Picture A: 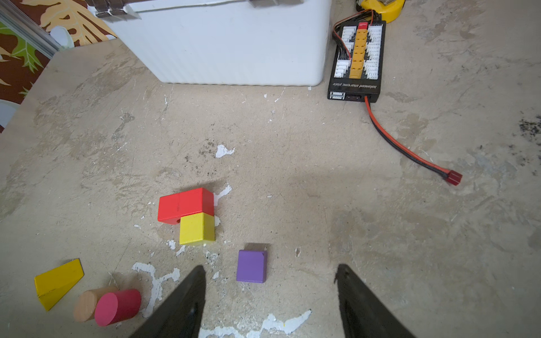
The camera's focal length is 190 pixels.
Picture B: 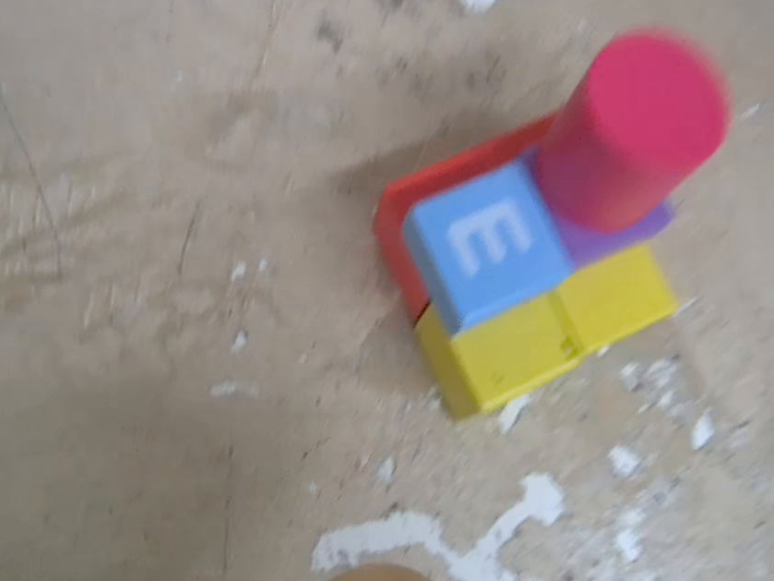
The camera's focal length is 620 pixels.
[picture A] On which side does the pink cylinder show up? left
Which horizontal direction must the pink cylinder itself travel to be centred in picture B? left
